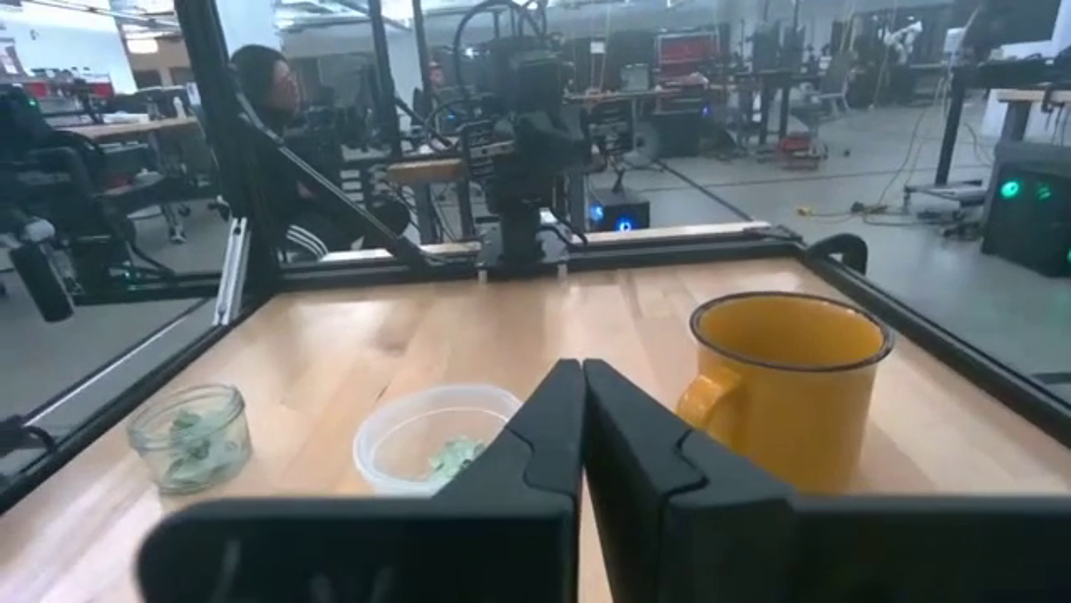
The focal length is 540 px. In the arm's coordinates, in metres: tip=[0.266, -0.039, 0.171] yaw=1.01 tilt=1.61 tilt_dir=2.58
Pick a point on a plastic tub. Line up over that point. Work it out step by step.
Plastic tub: pixel (440, 416)
Going straight down, the gripper lands: below the picture
Gap right in the picture ≈ -0.083 m
Gap up in the picture ≈ 0.230 m
Picture right, in the arm's axes = (cos(yaw), sin(yaw)) = (cos(1.01), sin(1.01)) = (0.532, 0.847)
Picture up, in the arm's axes = (-sin(yaw), cos(yaw)) = (-0.847, 0.532)
Move = gap right * picture right + gap up * picture up = -0.083 * (0.532, 0.847) + 0.230 * (-0.847, 0.532) = (-0.239, 0.052) m
Goal = tip + move = (0.266, -0.039) + (-0.239, 0.052) = (0.027, 0.013) m
Distance to move = sqrt((-0.239)^2 + 0.052^2) = 0.245 m
Already lined up (within 0.02 m)? 0.245 >= 0.02, so no
